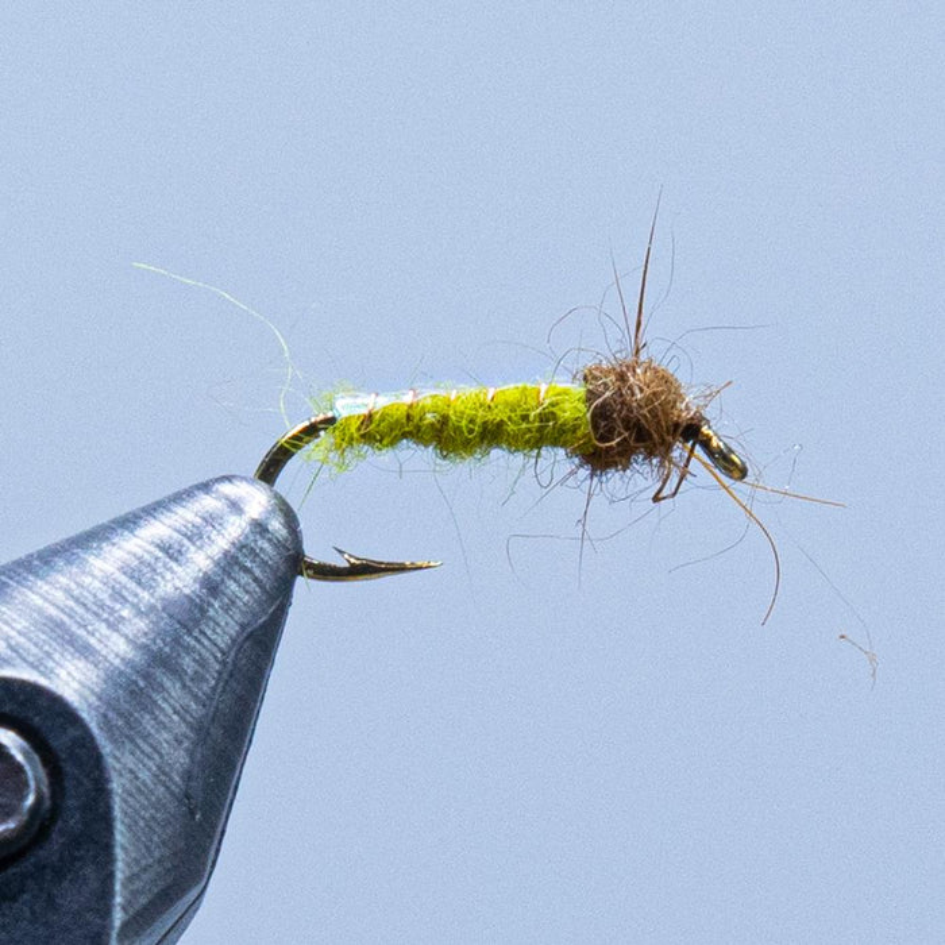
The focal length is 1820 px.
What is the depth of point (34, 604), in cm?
3.8
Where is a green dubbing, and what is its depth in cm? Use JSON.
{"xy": [466, 424], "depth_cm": 4.8}
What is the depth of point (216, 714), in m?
0.04
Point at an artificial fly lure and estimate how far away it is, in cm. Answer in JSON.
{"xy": [535, 423], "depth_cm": 4.8}
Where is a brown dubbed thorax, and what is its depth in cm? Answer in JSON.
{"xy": [636, 415], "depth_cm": 4.7}
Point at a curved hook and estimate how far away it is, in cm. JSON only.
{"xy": [311, 563], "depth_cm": 4.6}
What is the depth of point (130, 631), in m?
0.04
